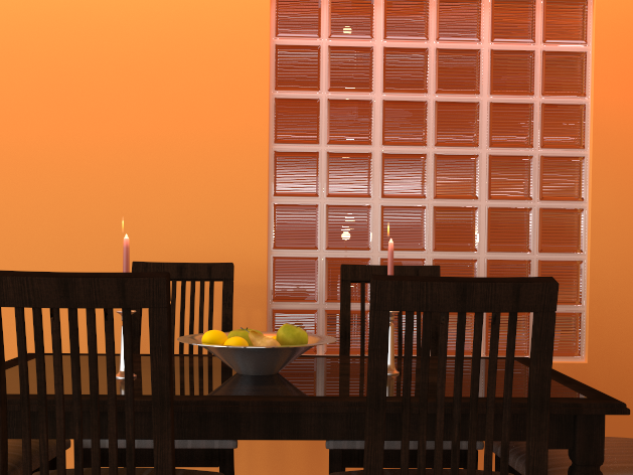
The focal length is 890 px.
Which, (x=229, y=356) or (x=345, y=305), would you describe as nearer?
(x=229, y=356)

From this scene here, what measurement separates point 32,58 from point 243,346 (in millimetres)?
1676

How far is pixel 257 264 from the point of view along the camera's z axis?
2.97 meters

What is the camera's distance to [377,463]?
1.35 metres

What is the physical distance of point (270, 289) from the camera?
2.98 m

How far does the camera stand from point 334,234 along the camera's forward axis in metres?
3.00

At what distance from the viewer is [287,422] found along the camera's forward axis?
5.16ft

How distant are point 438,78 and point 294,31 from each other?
51 cm

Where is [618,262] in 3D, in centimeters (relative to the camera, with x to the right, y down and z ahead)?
(102, 8, 299)

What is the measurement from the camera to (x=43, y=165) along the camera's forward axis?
2971mm

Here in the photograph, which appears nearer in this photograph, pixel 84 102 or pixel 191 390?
pixel 191 390

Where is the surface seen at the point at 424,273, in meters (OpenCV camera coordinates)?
(0.30, 0.10, 2.49)

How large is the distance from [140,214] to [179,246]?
164 millimetres

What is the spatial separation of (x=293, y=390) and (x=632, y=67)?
6.38 feet

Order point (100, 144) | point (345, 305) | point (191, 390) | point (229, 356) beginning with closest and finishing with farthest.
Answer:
point (191, 390), point (229, 356), point (345, 305), point (100, 144)

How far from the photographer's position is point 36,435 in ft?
5.15

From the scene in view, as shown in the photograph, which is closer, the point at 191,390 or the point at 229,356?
the point at 191,390

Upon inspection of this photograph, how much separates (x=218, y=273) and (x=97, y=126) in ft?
2.67

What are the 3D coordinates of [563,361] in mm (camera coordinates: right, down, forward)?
(838, 422, 2993)

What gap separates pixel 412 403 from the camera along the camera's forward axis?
1.54 metres

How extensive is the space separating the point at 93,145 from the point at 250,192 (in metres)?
0.54

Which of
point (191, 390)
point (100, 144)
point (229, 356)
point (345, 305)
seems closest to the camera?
point (191, 390)

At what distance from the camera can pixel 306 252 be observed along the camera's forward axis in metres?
3.00
